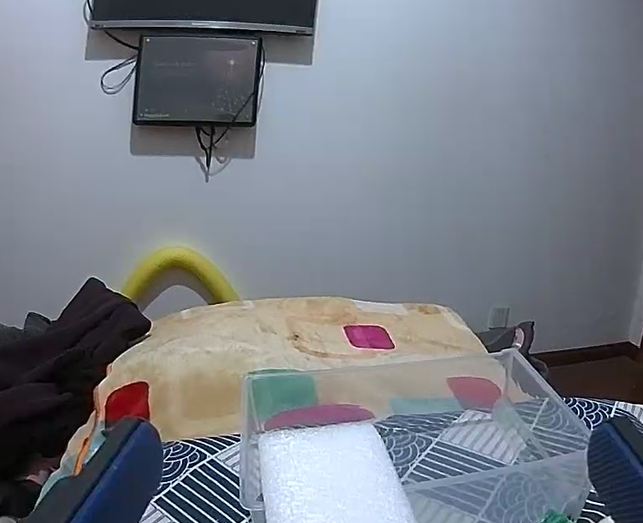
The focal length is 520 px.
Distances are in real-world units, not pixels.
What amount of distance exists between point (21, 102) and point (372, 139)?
123.5 centimetres

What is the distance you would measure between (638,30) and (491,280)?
1.411m

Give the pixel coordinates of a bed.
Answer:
(310,347)

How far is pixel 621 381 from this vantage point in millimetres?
2028

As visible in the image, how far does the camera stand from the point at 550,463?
31.2cm

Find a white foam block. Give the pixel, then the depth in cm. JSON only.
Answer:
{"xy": [339, 510], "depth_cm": 25.5}

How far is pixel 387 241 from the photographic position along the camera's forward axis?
1.863 meters

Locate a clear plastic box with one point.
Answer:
[443, 447]

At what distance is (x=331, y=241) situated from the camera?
5.950 feet

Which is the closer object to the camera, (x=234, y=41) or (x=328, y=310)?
(x=328, y=310)

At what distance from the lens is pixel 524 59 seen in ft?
5.942

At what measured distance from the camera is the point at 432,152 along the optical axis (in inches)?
71.74

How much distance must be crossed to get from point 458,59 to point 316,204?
2.469 feet

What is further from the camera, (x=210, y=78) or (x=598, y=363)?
(x=598, y=363)

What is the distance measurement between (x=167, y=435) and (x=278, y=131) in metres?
1.219

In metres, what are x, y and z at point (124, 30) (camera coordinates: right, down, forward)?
(-0.661, -0.753, 1.483)

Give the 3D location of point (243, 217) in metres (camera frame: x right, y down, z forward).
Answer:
(-0.265, -0.148, 1.723)

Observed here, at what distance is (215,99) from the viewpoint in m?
1.538

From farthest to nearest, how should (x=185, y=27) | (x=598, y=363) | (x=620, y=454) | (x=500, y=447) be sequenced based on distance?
(x=598, y=363), (x=185, y=27), (x=500, y=447), (x=620, y=454)

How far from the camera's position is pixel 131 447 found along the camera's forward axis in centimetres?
10.1
